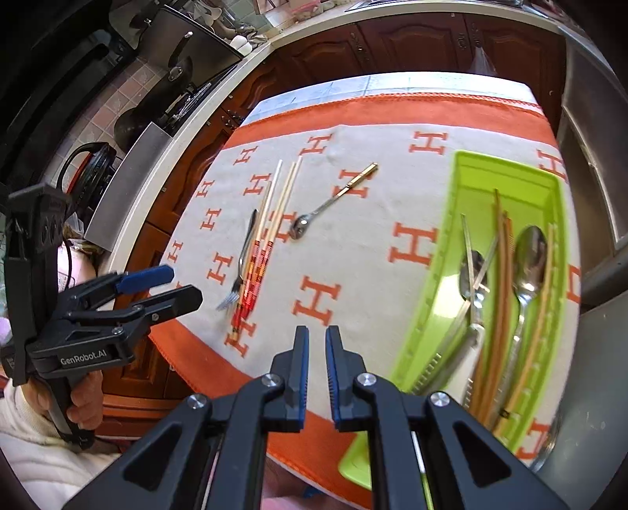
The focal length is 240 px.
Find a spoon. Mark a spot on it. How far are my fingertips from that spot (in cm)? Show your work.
Where the fingertips would meet: at (317, 336), depth ≈ 12.9 cm
Spoon: at (299, 225), depth ≈ 29.1 cm
Forward = object depth − fingertip depth = 29.1 − 12.9 = 16.2 cm
Right of the fingertips ≈ -2.0 cm
Down from the fingertips ≈ -9.1 cm
Distance = √(forward² + right² + down²) = √(16.2² + (-2.0)² + (-9.1)²) = 18.7 cm
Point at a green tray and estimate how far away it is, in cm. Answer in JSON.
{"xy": [482, 172], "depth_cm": 18.0}
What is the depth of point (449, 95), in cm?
26.2
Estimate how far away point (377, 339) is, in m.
0.206
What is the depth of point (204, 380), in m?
0.280
